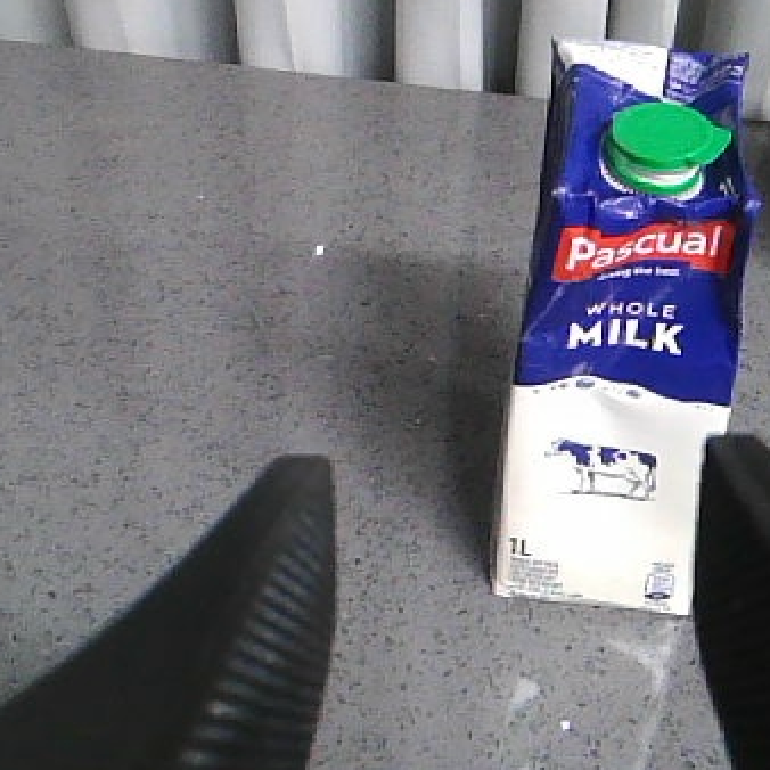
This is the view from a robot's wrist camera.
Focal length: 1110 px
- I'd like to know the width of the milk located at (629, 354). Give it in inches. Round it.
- About 3 in.
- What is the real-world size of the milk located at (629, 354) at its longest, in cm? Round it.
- About 21 cm.
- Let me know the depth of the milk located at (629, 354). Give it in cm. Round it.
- About 36 cm.
